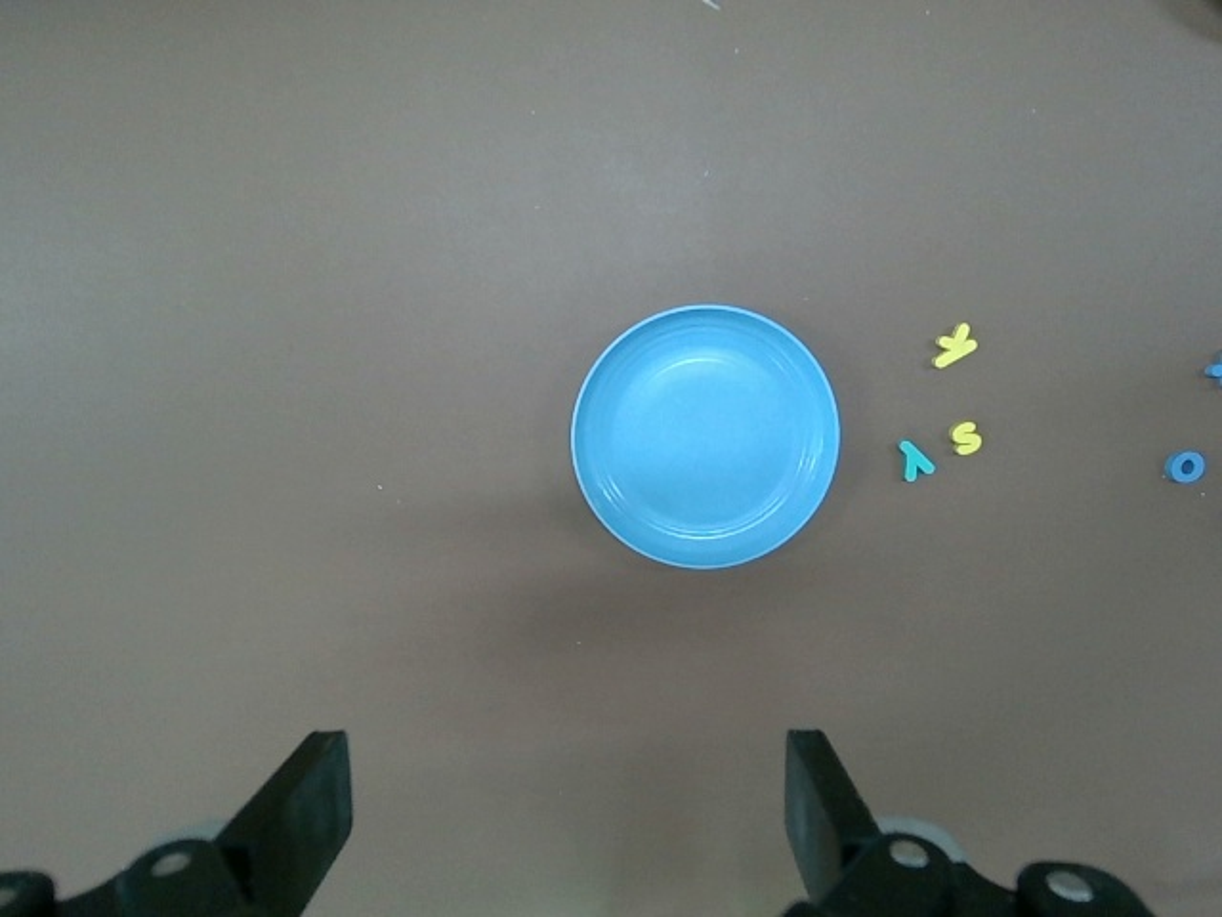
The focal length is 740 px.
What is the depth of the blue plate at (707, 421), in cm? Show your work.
Real size ~ 19.7 cm
Edges: (571, 437), (839, 437)
Apparent size = 839 - 571 = 268 px
Depth = focal length * real size / apparent size = 740 * 19.7 / 268 = 54.4 cm
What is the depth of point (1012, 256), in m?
0.54
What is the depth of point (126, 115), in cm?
53.3
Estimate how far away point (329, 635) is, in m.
0.61
